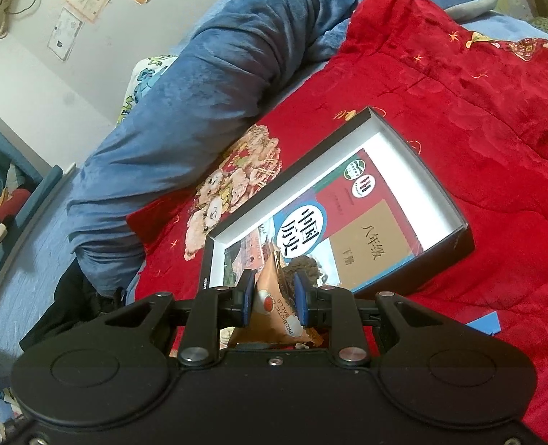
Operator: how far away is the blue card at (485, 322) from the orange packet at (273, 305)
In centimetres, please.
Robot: 14.4
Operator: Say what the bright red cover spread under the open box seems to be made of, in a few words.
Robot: fabric
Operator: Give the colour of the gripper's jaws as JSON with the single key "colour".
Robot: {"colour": "black"}
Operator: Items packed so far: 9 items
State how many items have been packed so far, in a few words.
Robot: 9 items
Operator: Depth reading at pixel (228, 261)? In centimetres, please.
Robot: 40.9
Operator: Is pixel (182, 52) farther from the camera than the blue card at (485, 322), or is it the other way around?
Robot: pixel (182, 52)
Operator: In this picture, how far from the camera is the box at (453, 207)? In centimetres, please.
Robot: 16.3
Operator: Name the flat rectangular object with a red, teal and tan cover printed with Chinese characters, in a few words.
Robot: a book
